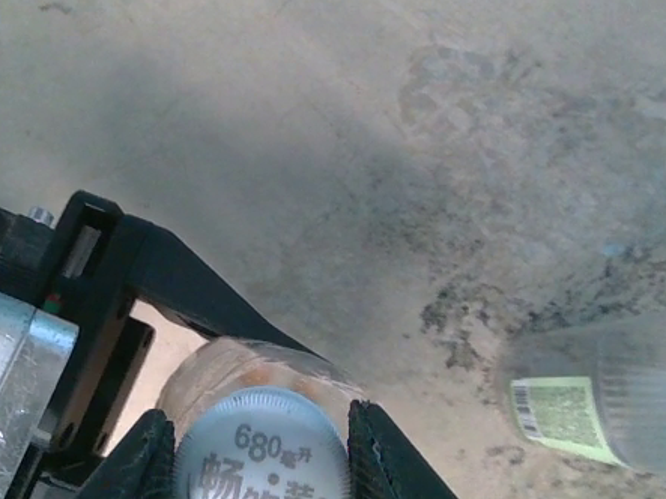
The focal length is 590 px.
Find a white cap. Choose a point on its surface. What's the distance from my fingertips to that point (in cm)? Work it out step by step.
Where the fingertips would meet: pixel (263, 437), depth: about 9.6 cm
White cap: pixel (262, 492), depth: about 9.1 cm
Forward = object depth - fingertip depth = 9.1 - 9.6 = -0.5 cm
Right of the fingertips: about 0.0 cm
Down from the fingertips: about 0.7 cm
Total distance = sqrt(forward^2 + right^2 + down^2) = sqrt((-0.5)^2 + 0.0^2 + 0.7^2) = 0.9 cm
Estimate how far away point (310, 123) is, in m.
0.386
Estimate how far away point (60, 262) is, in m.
0.135
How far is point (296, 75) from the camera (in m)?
0.395
